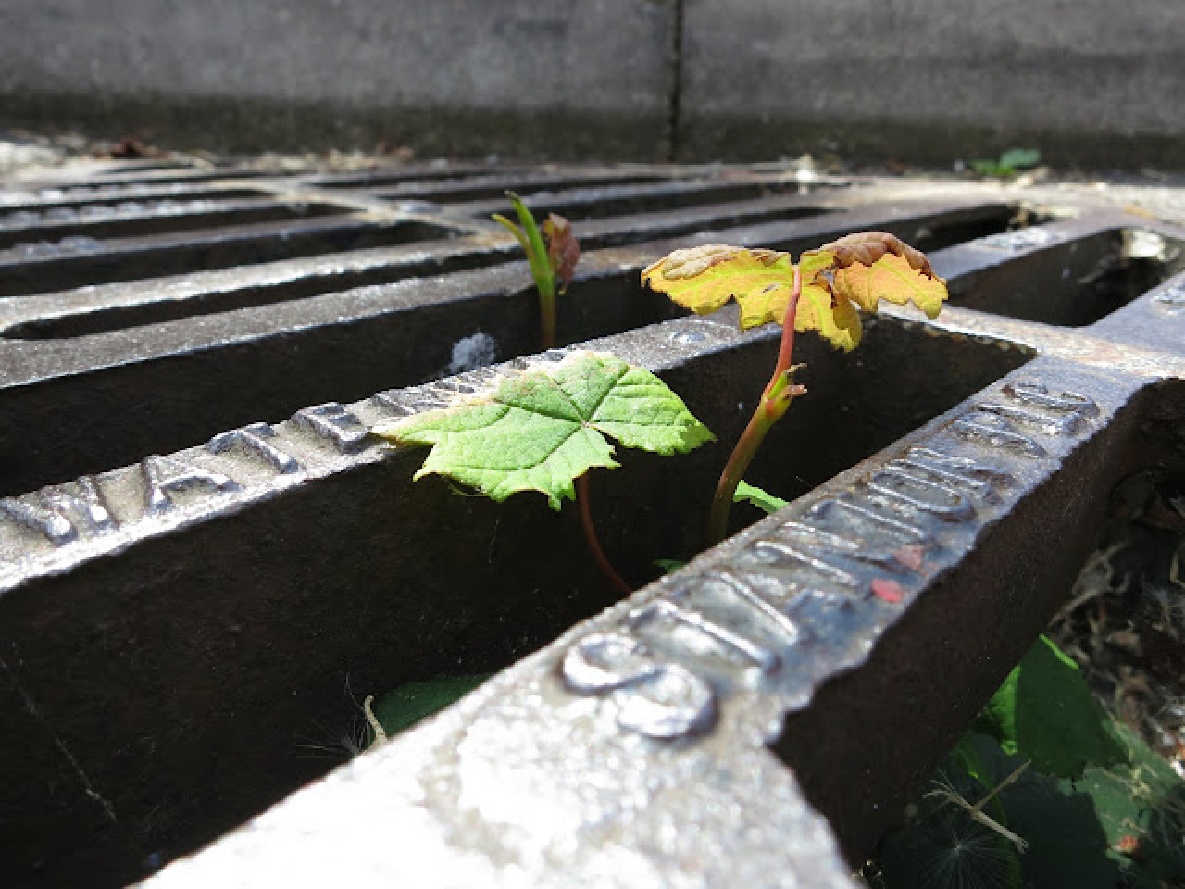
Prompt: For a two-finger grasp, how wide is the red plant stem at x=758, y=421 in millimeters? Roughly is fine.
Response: 4

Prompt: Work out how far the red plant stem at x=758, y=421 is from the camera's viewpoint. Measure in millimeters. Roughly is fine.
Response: 237

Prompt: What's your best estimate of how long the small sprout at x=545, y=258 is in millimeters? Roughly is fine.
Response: 40

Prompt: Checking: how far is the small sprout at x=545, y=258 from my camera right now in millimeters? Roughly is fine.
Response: 337

